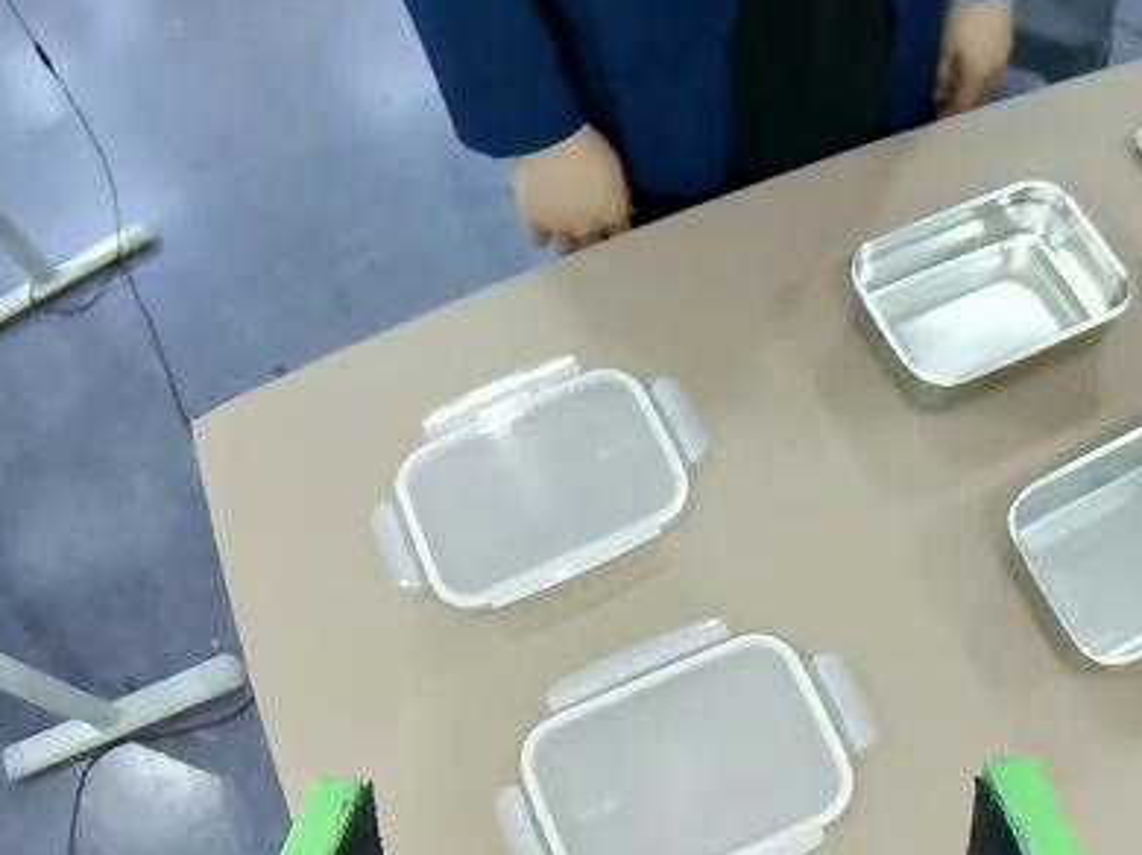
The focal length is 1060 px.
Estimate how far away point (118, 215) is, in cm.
203.3
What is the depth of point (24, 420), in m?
1.847
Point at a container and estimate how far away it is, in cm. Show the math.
Pixel: (689, 765)
Opposite edges: (511, 843), (860, 690)
Size in the image = √((860 − 511)² + (843 − 690)²) = 381 px
Actual size ≈ 23.8 cm
Depth = focal length × actual size ÷ size in the image = 1060 × 23.8 ÷ 381 = 66.2 cm
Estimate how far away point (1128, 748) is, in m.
0.626
